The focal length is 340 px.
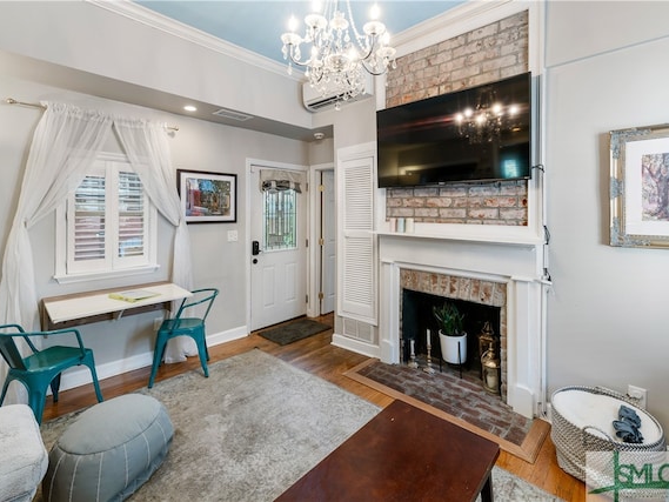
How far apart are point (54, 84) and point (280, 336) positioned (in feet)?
10.3

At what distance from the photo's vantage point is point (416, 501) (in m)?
1.22

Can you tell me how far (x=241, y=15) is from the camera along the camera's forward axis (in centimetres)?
261

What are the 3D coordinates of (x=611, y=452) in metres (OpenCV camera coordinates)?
(1.39, 1.01, 1.72)

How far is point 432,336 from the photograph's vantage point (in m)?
3.39

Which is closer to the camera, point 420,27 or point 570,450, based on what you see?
point 570,450

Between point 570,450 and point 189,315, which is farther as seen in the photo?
point 189,315

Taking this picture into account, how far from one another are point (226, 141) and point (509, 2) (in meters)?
2.85

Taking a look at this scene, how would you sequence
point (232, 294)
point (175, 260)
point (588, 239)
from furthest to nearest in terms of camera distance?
point (232, 294) → point (175, 260) → point (588, 239)

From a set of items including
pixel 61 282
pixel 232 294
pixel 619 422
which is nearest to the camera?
pixel 619 422

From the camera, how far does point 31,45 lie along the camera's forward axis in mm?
2208

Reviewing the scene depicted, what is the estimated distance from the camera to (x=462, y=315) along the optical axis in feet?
10.1

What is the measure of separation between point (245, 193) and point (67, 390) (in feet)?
8.18

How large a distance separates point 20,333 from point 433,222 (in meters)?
3.13

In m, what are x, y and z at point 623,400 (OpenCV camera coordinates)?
(1.71, 0.88, 2.03)

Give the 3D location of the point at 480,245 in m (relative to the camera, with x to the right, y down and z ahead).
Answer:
(1.12, -0.05, 2.62)

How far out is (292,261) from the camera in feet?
15.1

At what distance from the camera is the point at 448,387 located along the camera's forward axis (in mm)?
2833

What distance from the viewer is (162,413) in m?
2.03

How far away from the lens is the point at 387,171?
3.12m

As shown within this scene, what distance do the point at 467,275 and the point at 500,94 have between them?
4.41 feet

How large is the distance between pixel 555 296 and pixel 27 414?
10.4 feet

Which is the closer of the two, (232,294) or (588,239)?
(588,239)
